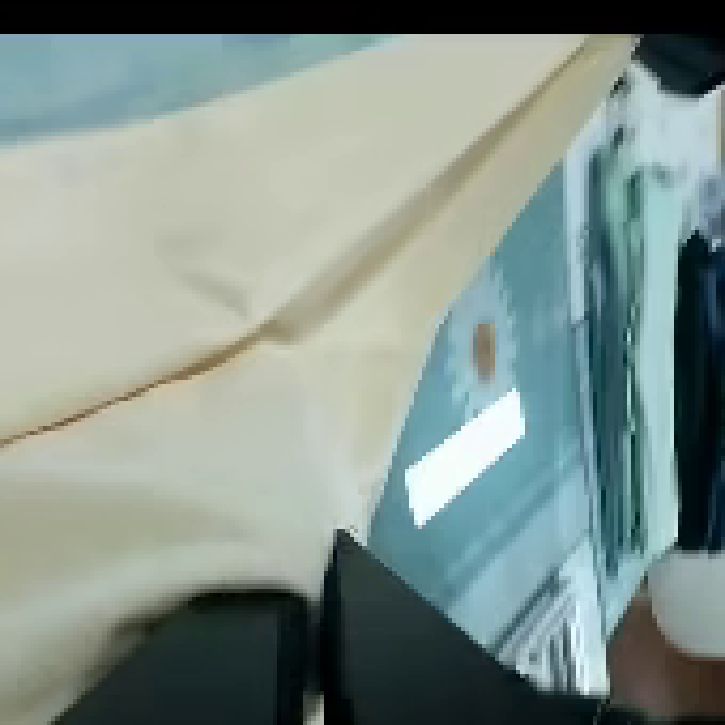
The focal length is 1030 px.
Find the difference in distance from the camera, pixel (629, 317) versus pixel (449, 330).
The extra depth of pixel (629, 317) over pixel (449, 330) is 0.220 meters.

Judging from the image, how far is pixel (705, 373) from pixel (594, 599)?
The segment joining pixel (705, 373) and pixel (594, 599) has a length of 0.341 meters.

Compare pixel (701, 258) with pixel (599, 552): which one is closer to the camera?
Comparing how far pixel (701, 258) and pixel (599, 552) are from the camera, the nearer is pixel (599, 552).

